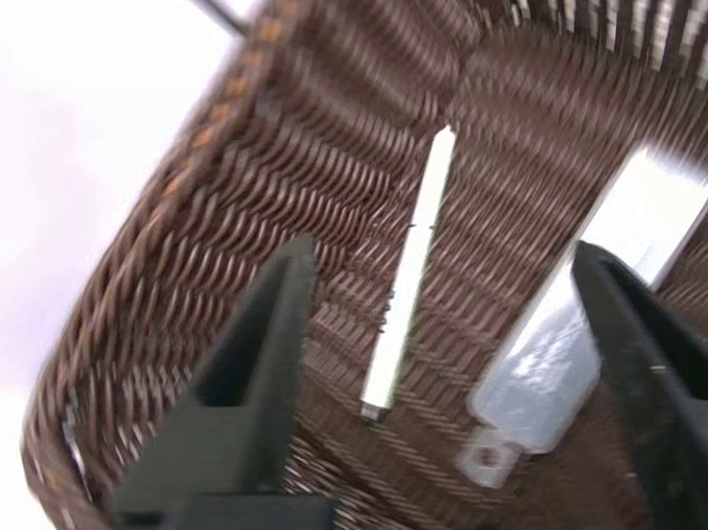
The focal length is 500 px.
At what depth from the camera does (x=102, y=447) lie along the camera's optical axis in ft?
0.616

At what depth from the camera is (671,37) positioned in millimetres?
188

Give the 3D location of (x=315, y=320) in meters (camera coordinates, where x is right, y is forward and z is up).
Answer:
(-0.019, 0.258, -0.028)

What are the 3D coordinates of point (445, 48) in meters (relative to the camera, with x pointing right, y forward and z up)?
(0.043, 0.229, 0.101)

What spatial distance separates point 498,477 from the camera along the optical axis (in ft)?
0.669

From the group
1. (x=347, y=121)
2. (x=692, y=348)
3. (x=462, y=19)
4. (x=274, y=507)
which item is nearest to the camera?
(x=274, y=507)

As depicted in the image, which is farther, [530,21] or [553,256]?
[530,21]

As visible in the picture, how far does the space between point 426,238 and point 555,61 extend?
0.342ft

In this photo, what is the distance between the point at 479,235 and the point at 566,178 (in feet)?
0.154

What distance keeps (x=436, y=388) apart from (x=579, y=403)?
0.213ft

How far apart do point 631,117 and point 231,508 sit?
22.3 centimetres

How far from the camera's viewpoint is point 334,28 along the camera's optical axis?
177 millimetres

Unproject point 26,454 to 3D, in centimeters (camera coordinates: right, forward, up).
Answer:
(-11.0, 17.8, -6.4)

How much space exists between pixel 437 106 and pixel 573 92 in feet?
0.211

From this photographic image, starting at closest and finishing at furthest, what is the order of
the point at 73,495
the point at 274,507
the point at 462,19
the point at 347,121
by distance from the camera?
the point at 274,507, the point at 73,495, the point at 347,121, the point at 462,19

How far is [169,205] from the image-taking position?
16.9 centimetres

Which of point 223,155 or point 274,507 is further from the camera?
point 223,155

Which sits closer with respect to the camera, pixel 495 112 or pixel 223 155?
pixel 223 155

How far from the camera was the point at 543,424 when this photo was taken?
0.615ft

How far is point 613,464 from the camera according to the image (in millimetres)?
146

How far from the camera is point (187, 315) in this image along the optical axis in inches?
7.87

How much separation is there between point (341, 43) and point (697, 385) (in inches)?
6.18

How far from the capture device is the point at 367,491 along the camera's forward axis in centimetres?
23.0
